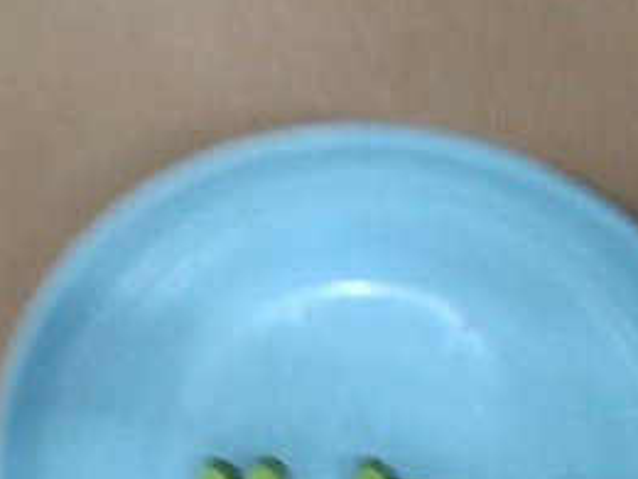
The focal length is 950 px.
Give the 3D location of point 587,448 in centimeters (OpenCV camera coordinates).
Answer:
(6.7, 5.2, 23.3)

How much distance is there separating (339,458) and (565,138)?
0.325 ft

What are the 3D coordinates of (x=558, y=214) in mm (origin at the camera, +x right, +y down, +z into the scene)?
(54, -5, 219)

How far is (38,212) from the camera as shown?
263mm

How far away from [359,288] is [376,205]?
2.3 centimetres

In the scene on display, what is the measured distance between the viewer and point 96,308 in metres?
0.246

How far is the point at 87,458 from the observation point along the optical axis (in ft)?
0.836

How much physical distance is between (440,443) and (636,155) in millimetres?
86

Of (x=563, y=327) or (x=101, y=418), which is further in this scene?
(x=101, y=418)

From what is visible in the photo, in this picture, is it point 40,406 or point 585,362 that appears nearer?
point 585,362

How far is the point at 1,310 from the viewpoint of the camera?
269 millimetres

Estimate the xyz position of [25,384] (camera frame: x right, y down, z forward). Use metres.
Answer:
(-0.077, 0.038, 0.247)

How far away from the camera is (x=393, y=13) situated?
9.46 inches

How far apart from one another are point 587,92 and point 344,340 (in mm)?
84

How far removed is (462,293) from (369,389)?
0.035 m

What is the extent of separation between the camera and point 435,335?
23.8cm

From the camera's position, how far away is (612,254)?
0.217 meters

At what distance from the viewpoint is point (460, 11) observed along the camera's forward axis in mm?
237

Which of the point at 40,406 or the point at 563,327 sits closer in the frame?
the point at 563,327

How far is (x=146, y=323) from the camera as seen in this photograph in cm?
24.8

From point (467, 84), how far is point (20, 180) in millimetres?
122
